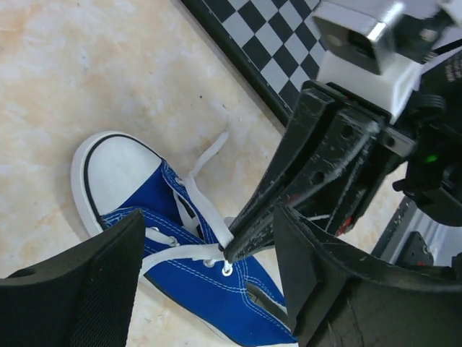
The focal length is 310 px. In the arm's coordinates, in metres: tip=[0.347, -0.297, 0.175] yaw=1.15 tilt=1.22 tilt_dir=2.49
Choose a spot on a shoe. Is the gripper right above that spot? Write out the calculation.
Shoe: pixel (125, 181)
Going straight down, the gripper lands at: (120, 237)
Gap right in the image ≈ -0.012 m
Gap up in the image ≈ 0.041 m
Image right, in the arm's axes = (cos(yaw), sin(yaw)) = (cos(1.15), sin(1.15)) = (0.408, 0.913)
Image up, in the arm's axes = (-sin(yaw), cos(yaw)) = (-0.913, 0.408)
Move = gap right × image right + gap up × image up = -0.012 × (0.408, 0.913) + 0.041 × (-0.913, 0.408) = (-0.042, 0.006) m
Goal = tip + move = (0.347, -0.297) + (-0.042, 0.006) = (0.305, -0.291) m
Distance to move = √((-0.042)² + 0.006²) = 0.042 m
Lined up (within 0.02 m)? 0.042 ≥ 0.02, so no
